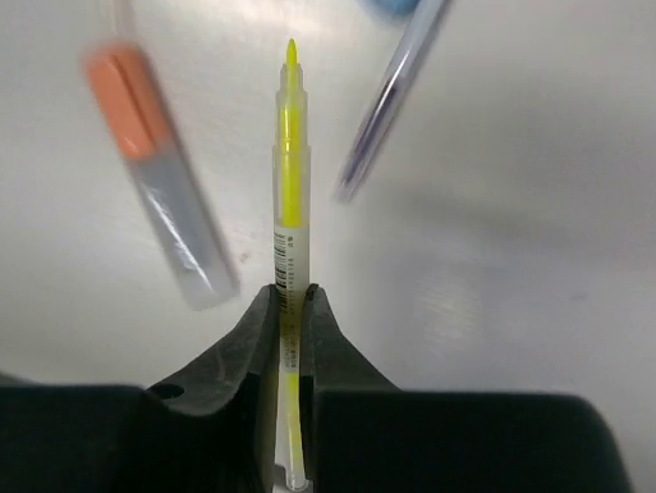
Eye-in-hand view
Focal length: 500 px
Q1. What's the depth of point column 568, row 304 in this frame, in meters? Answer in a sentence.
A1. Point column 568, row 304 appears at a camera distance of 0.220 m.

Q2. Along the optical axis, what's the offset from point column 261, row 343 to point column 206, row 260, in meters? Answer in a sentence.
A2. The additional distance from the camera to point column 206, row 260, beyond point column 261, row 343, is 0.132 m.

Q3. Depth reading at point column 224, row 195, in meters? Answer in a sentence.
A3. The range from the camera to point column 224, row 195 is 0.224 m.

Q4. What is the depth separation between point column 278, row 306 and point column 417, row 255, the farther of the two, in meters? Answer in a sentence.
A4. From the camera, point column 417, row 255 is more distant than point column 278, row 306 by 0.093 m.

Q5. How far are point column 206, row 260 and point column 224, row 195 from each other, in meters? Answer in a sentence.
A5. Measured in 3D, the distance from point column 206, row 260 to point column 224, row 195 is 0.032 m.

